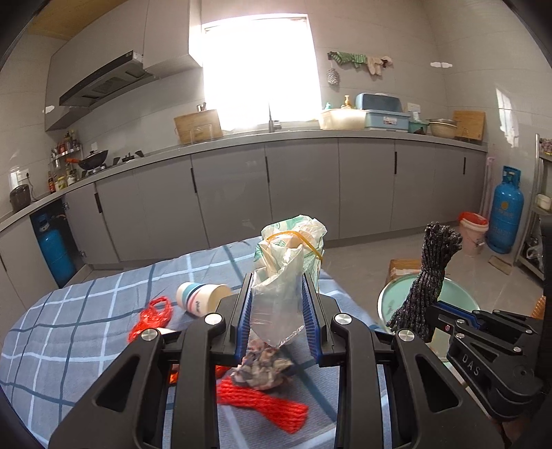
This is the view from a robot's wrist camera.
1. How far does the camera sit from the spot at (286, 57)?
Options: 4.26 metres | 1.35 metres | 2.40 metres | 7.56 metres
1.35 metres
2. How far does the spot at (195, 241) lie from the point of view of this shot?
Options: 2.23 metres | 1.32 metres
1.32 metres
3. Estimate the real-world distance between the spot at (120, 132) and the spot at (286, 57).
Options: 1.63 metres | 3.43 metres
1.63 metres
